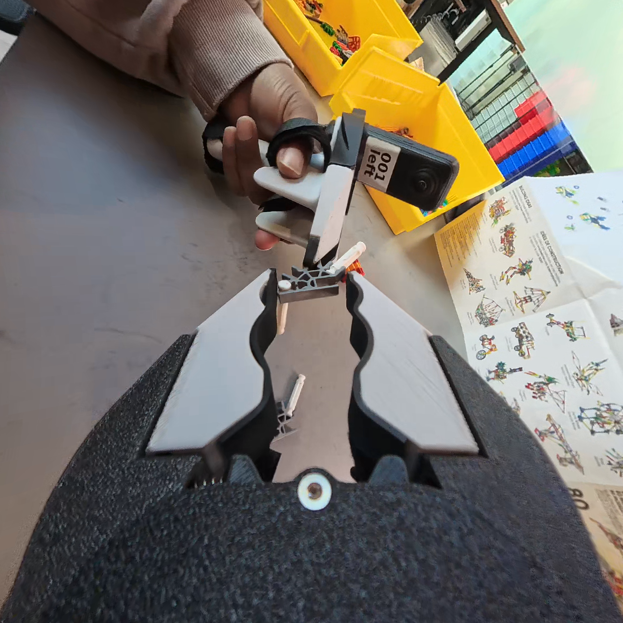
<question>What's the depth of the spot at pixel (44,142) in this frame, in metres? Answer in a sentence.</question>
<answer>The range from the camera to the spot at pixel (44,142) is 0.185m.</answer>
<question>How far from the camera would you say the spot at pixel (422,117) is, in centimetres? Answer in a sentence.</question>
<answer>The camera is separated from the spot at pixel (422,117) by 55.9cm.</answer>
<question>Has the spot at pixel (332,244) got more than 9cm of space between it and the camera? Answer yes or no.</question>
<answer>yes</answer>
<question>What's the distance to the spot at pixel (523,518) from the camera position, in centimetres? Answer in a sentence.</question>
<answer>The spot at pixel (523,518) has a depth from the camera of 5.2cm.</answer>
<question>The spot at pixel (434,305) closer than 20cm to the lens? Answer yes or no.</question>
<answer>no</answer>
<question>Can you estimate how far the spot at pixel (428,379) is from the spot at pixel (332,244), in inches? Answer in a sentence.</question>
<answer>The distance separating the spot at pixel (332,244) and the spot at pixel (428,379) is roughly 3.9in.</answer>
